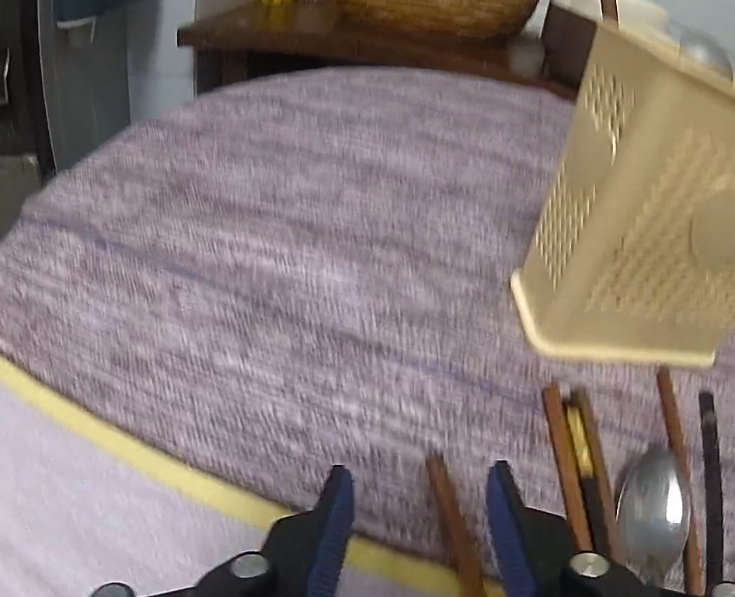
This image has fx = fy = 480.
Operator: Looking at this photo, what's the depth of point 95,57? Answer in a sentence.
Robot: Point 95,57 lies at roughly 691 millimetres from the camera.
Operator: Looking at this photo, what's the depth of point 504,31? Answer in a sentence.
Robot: Point 504,31 lies at roughly 702 millimetres from the camera.
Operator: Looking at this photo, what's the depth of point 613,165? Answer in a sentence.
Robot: Point 613,165 lies at roughly 160 millimetres from the camera.
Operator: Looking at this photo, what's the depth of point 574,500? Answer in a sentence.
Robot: Point 574,500 lies at roughly 164 millimetres from the camera.
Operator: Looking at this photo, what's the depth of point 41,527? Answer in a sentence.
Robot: Point 41,527 lies at roughly 135 millimetres from the camera.
